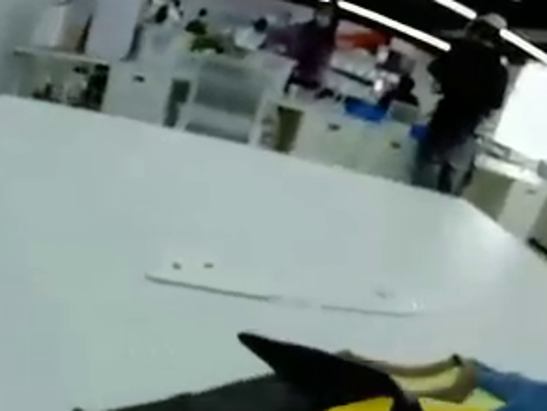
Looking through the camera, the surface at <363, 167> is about 92.4 inches away.
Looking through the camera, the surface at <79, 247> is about 14.7 inches away.
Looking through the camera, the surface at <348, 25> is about 227.9 inches away.
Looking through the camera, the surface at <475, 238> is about 28.5 inches away.
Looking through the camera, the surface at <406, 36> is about 229.0 inches away.
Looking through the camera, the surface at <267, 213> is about 22.7 inches away.
